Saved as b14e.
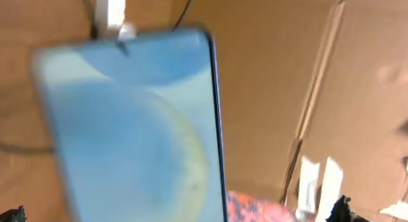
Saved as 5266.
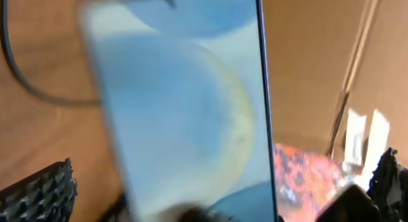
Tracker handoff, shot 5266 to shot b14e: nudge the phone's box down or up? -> down
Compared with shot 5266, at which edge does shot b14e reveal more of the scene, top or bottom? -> top
